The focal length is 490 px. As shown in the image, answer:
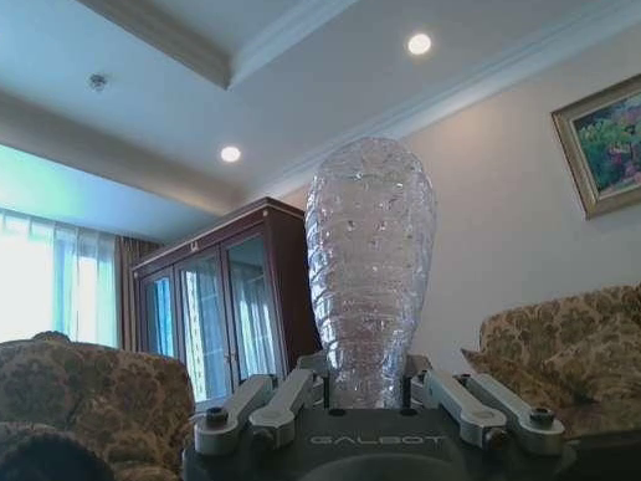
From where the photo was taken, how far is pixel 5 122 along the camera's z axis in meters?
2.795

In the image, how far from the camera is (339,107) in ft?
10.639

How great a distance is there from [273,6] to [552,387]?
2.245 m

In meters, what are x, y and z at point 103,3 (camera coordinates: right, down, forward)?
(-1.013, -1.111, 2.323)

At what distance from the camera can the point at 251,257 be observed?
3347mm

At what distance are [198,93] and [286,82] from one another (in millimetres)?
526

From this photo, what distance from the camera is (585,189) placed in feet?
8.261

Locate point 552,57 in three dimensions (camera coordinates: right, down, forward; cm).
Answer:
(134.2, -105.9, 278.4)

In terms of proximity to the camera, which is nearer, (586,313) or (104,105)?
(586,313)

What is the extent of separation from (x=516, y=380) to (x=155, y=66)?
2.367 m

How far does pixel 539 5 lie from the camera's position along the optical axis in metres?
2.627

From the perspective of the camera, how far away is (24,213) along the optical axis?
3.626 m

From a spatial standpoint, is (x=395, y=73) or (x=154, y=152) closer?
(x=395, y=73)

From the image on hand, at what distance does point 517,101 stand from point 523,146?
292 mm

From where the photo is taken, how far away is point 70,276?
3.793 metres

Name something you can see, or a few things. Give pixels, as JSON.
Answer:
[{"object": "bottle", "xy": [368, 265]}]

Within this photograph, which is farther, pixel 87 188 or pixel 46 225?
pixel 46 225

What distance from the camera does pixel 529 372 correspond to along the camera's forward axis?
6.299 feet
